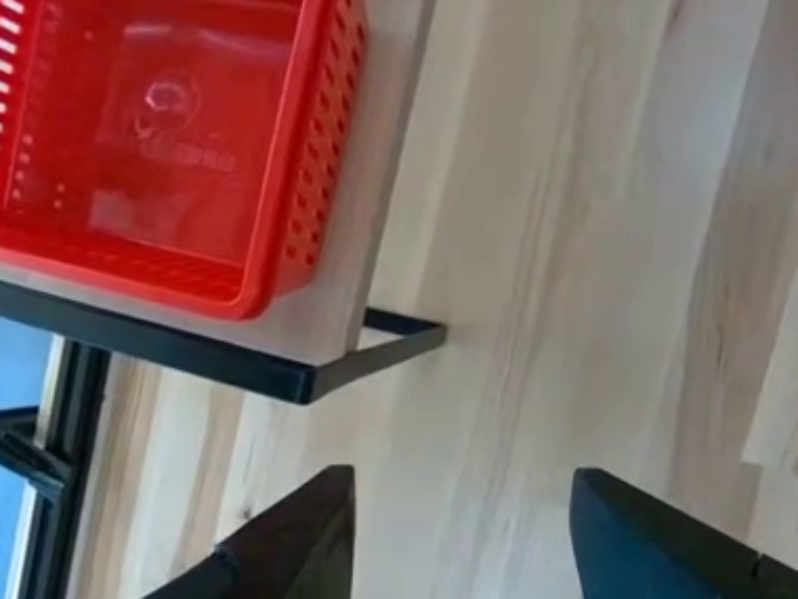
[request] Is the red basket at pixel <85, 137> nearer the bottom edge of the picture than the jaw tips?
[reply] no
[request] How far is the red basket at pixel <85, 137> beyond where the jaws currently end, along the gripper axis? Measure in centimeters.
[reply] 16.7 cm
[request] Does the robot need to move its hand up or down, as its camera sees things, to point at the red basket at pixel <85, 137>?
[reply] up
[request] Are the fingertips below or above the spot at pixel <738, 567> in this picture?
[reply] above
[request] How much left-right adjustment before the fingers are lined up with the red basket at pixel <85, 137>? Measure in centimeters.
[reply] left: 13.2 cm
